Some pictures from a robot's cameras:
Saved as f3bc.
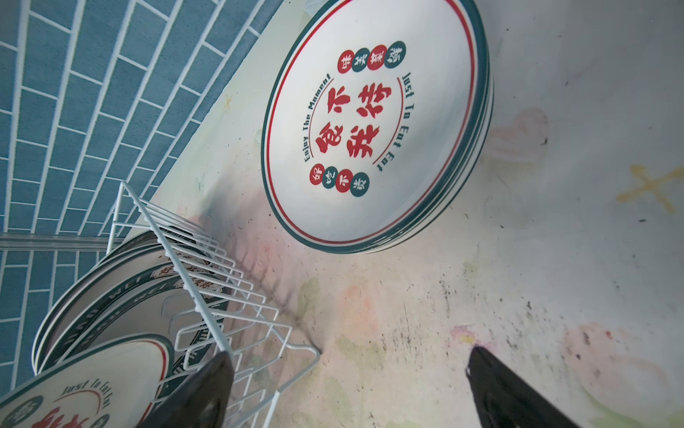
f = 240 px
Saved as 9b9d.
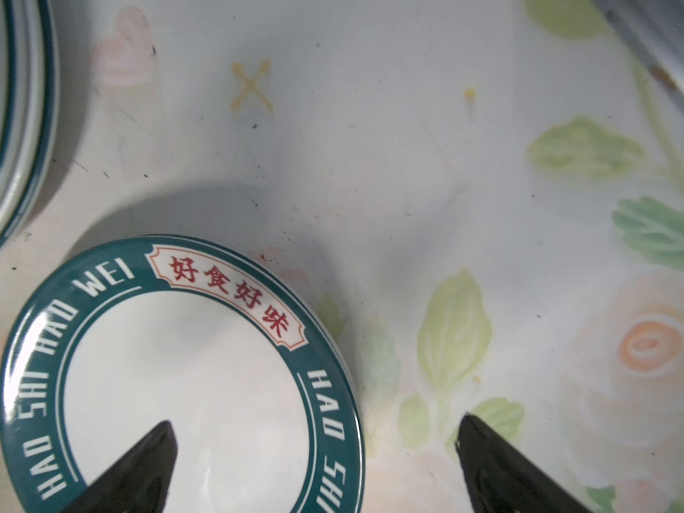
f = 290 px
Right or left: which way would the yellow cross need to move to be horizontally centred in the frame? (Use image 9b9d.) right
